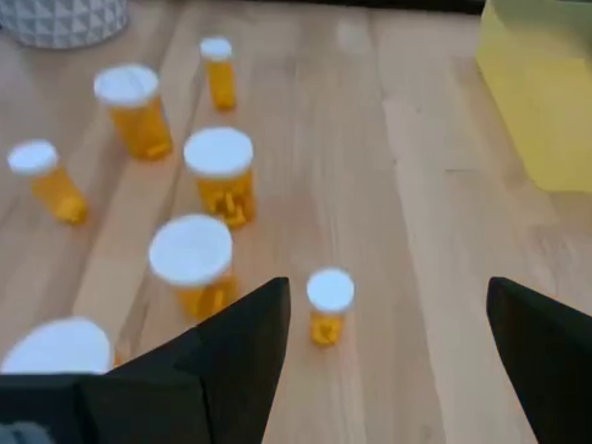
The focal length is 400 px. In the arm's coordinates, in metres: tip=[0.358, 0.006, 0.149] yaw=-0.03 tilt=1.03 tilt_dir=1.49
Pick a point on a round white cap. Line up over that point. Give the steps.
Round white cap: at (190, 252)
Going straight down, the gripper lands at: (347, 423)
Offset right in the image ≈ -0.091 m
Offset up in the image ≈ 0.070 m
Image right, in the arm's axes = (cos(yaw), sin(yaw)) = (cos(-0.03), sin(-0.03)) = (1.000, -0.030)
Image up, in the arm's axes = (-sin(yaw), cos(yaw)) = (0.030, 1.000)
Move = offset right × image right + offset up × image up = -0.091 × (1.000, -0.030) + 0.070 × (0.030, 1.000) = (-0.089, 0.073) m
New position = tip + move = (0.358, 0.006) + (-0.089, 0.073) = (0.269, 0.079) m
Distance to move = √((-0.089)² + 0.073²) = 0.115 m
Lined up already (within 0.02 m)? 0.115 ≥ 0.02, so no
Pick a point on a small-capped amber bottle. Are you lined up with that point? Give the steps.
Small-capped amber bottle: at (215, 45)
Going straight down, the gripper lands at: (347, 423)
Offset right in the image ≈ -0.122 m
Offset up in the image ≈ 0.288 m
Image right, in the arm's axes = (cos(yaw), sin(yaw)) = (cos(-0.03), sin(-0.03)) = (1.000, -0.030)
Image up, in the arm's axes = (-sin(yaw), cos(yaw)) = (0.030, 1.000)
Move = offset right × image right + offset up × image up = -0.122 × (1.000, -0.030) + 0.288 × (0.030, 1.000) = (-0.113, 0.292) m
New position = tip + move = (0.358, 0.006) + (-0.113, 0.292) = (0.245, 0.298) m
Distance to move = √((-0.113)² + 0.292²) = 0.313 m
Lined up (within 0.02 m)? 0.313 ≥ 0.02, so no
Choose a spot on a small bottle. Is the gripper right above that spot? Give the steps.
Small bottle: at (33, 159)
Going straight down, the gripper lands at: (347, 423)
Offset right in the image ≈ -0.206 m
Offset up in the image ≈ 0.137 m
Image right, in the arm's axes = (cos(yaw), sin(yaw)) = (cos(-0.03), sin(-0.03)) = (1.000, -0.030)
Image up, in the arm's axes = (-sin(yaw), cos(yaw)) = (0.030, 1.000)
Move = offset right × image right + offset up × image up = -0.206 × (1.000, -0.030) + 0.137 × (0.030, 1.000) = (-0.202, 0.143) m
New position = tip + move = (0.358, 0.006) + (-0.202, 0.143) = (0.156, 0.149) m
Distance to move = √((-0.202)² + 0.143²) = 0.247 m
Lined up (within 0.02 m)? 0.247 ≥ 0.02, so no
